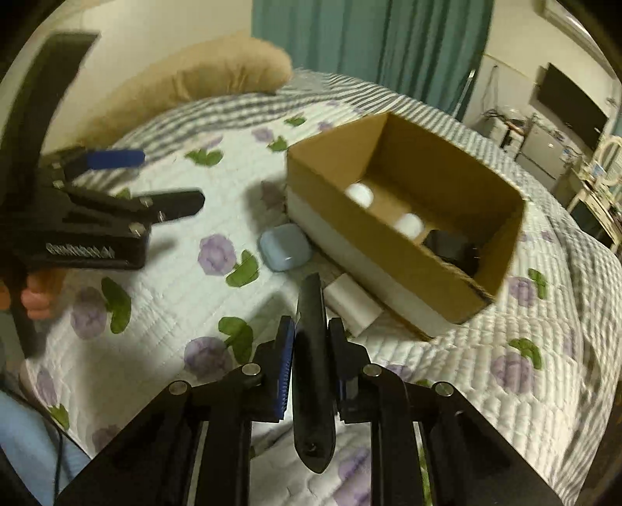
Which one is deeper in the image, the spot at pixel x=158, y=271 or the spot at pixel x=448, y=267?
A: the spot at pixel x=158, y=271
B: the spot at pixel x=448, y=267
A
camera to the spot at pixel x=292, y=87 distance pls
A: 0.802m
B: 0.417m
B
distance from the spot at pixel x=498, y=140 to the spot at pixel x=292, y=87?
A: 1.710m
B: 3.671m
A
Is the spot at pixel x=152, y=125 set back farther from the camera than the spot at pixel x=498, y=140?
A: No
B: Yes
A
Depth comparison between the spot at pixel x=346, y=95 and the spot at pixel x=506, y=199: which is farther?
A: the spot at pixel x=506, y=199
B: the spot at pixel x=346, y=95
B
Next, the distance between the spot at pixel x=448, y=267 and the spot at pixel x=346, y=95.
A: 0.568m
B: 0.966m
A
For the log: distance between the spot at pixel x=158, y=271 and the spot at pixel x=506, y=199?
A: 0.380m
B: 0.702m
A
